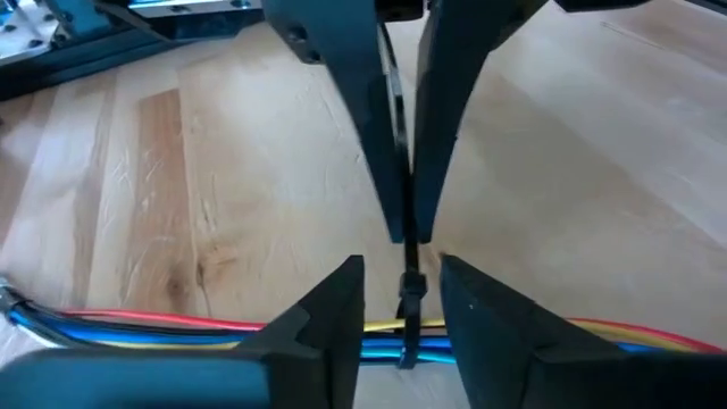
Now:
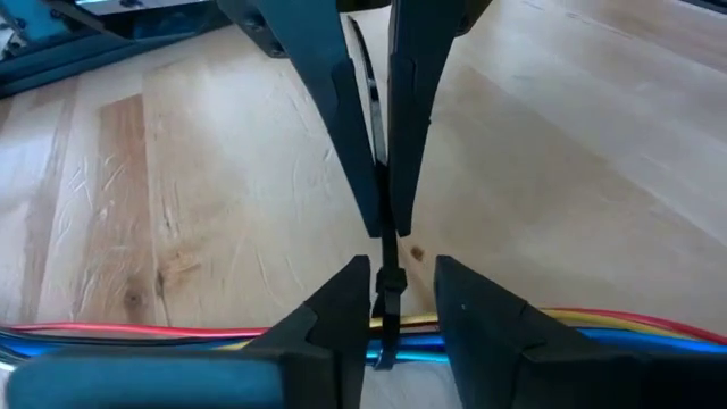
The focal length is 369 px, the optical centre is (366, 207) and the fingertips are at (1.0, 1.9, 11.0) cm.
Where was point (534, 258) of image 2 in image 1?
[554, 268]
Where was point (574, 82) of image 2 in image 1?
[603, 94]
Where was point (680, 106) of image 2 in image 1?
[707, 121]
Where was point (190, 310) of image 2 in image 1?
[228, 301]
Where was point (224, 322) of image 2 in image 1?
[261, 314]
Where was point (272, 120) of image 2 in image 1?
[304, 121]
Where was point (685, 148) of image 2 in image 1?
[710, 163]
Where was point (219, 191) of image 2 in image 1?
[254, 189]
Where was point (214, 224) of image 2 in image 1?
[249, 220]
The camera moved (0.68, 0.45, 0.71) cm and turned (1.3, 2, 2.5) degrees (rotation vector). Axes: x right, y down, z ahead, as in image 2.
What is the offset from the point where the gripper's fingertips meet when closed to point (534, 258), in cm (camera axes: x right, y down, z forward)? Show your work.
Match in image 1: (554, 268)
Lens distortion: small
Corrected for the turn = (554, 268) rotated by (-1.3, -2, -2.5) degrees = (541, 268)
Shift in y = 268 − 258 = 10 px
Pixels from centre = 268 − 207 = 61 px
Depth = (focal length × move down − pixels from centre × move ahead) ÷ shift = (369 × 0.45 − 61 × 0.71) ÷ 10 = (166.05 − 43.31) ÷ 10 = 122.74 ÷ 10 = 12.3 cm
Right of the camera = (x − centre x) × depth ÷ focal length = (534 − 366) × 12.3 ÷ 369 = 5.6 cm
Down from the camera = (y − centre y) × depth ÷ focal length = (258 − 207) × 12.3 ÷ 369 = 1.7 cm
From the fingertips = (right, down, depth) − fingertips = (5.6, 1.7, 12.3) − (1.0, 1.9, 11.0) = (4.6, -0.2, 1.3) cm
Between the fingers? maybe
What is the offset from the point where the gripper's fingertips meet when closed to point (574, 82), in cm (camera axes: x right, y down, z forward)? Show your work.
Match in image 1: (603, 94)
Lens distortion: small
Corrected for the turn = (603, 94) rotated by (-1.3, -2, -2.5) degrees = (579, 96)
Shift in y = 96 − 82 = 14 px
Pixels from centre = 96 − 207 = -111 px
Depth = (focal length × move down − pixels from centre × move ahead) ÷ shift = (369 × 0.45 − (-111) × 0.71) ÷ 14 = (166.05 − (-78.81)) ÷ 14 = 244.86 ÷ 14 = 17.5 cm
Right of the camera ≈ 10.0 cm
Down from the camera ≈ -6.0 cm
From the fingertips = (right, down, depth) − fingertips = (10.0, -6.0, 17.5) − (1.0, 1.9, 11.0) = (9.0, -7.9, 6.5) cm
Between the fingers? no
